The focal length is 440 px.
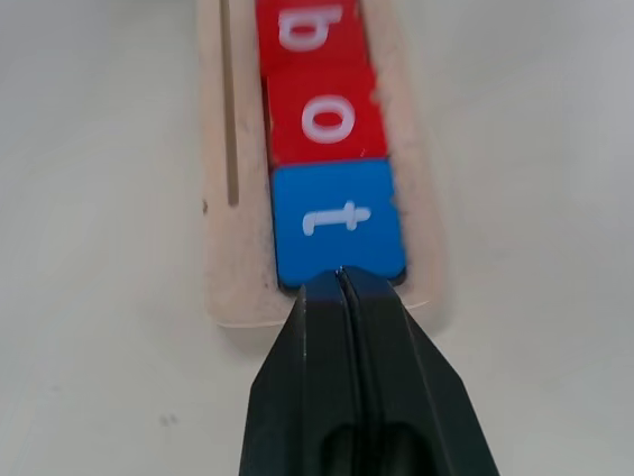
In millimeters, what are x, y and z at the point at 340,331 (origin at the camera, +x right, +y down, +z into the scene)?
(4, 15, 69)

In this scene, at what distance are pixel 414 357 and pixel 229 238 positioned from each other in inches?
2.52

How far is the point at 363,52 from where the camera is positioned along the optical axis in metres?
0.13

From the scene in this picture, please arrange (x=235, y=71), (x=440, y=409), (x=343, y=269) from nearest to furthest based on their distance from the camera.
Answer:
(x=440, y=409) < (x=343, y=269) < (x=235, y=71)

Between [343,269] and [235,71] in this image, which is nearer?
[343,269]

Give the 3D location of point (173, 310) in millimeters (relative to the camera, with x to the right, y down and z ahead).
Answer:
(-39, 20, 121)

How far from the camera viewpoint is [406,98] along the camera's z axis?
13.2cm

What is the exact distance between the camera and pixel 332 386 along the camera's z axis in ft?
0.20

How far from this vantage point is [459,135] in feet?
0.46

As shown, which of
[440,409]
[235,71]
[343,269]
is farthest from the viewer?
[235,71]

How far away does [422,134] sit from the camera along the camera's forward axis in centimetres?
13.4

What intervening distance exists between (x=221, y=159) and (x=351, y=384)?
8.0 cm

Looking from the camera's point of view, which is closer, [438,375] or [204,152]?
[438,375]

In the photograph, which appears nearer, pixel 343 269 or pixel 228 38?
pixel 343 269

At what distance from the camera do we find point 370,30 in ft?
0.44

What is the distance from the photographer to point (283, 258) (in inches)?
4.20

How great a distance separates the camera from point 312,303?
7.3cm

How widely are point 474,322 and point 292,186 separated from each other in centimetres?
6.0

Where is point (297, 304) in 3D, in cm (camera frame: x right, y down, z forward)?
(-0.3, 1.2, 7.6)

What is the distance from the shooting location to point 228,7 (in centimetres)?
13.5

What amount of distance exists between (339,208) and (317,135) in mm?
22

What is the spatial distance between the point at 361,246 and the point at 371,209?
1.0 centimetres
